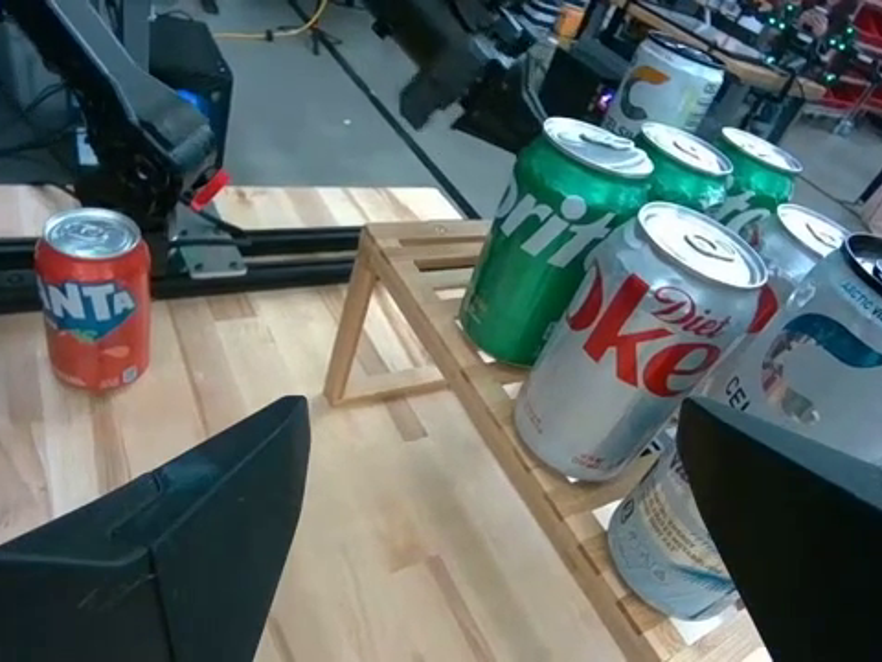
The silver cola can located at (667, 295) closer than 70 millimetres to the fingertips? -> No
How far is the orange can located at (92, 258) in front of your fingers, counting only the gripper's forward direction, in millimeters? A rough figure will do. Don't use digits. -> Two hundred fifty-six millimetres
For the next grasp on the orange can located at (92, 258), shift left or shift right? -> Left
